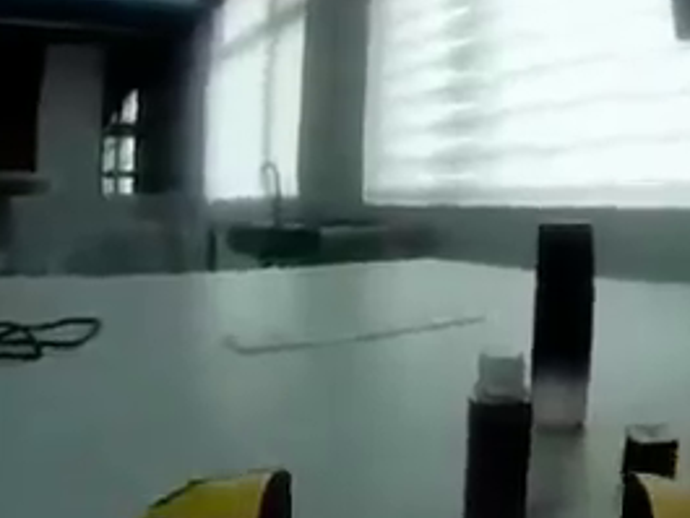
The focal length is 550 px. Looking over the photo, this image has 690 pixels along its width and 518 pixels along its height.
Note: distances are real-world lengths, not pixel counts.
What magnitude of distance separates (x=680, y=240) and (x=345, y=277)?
0.894 meters

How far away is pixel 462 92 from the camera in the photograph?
6.366 ft

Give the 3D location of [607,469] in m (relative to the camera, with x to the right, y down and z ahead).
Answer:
(0.134, 0.112, 0.251)

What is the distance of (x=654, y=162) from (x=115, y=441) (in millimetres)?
1431

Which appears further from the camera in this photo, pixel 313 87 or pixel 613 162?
pixel 313 87

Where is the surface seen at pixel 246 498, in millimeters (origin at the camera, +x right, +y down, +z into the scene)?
(-21, 48, 103)

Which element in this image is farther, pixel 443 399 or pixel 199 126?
pixel 199 126

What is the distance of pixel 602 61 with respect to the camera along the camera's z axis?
1.415m

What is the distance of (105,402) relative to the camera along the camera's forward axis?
1.275 ft

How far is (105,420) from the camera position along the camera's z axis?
1.160 ft

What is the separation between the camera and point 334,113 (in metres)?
2.704

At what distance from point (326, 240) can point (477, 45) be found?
932mm

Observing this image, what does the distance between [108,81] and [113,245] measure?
3.899m

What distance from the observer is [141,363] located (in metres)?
0.489

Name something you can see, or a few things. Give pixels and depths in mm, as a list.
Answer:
- cap (649, 449): 211 mm
- bottle (496, 449): 203 mm
- tall cylinder (566, 321): 293 mm

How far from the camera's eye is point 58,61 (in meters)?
4.190

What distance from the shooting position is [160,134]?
4.925m

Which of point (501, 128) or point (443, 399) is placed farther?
point (501, 128)
